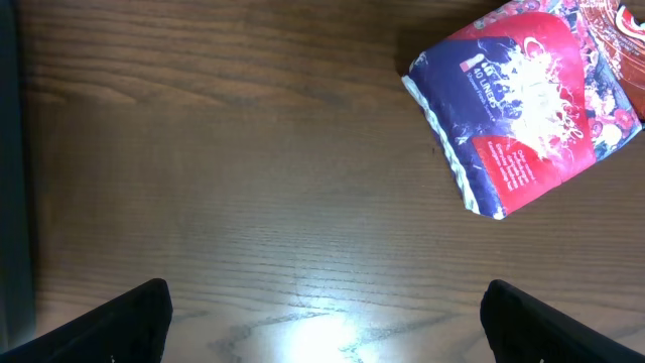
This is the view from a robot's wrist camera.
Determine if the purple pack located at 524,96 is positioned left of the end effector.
No.
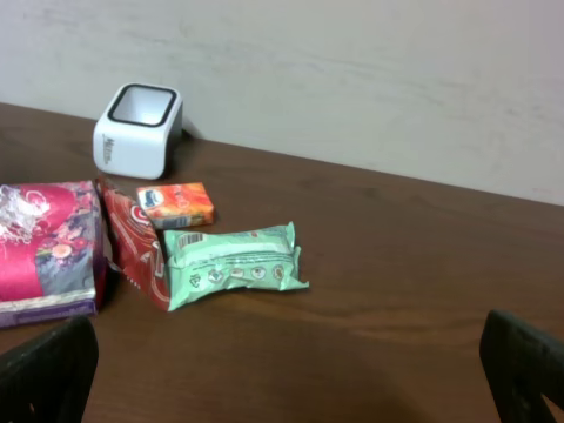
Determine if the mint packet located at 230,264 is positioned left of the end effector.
Yes.
